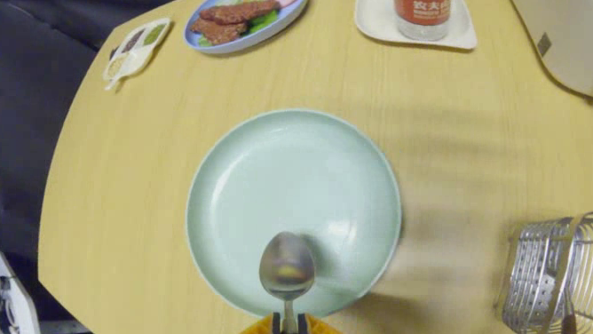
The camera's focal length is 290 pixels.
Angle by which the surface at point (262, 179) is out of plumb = 87 degrees
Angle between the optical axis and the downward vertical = 24 degrees
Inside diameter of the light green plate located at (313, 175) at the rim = 194 millimeters
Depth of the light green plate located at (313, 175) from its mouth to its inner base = 22 millimeters
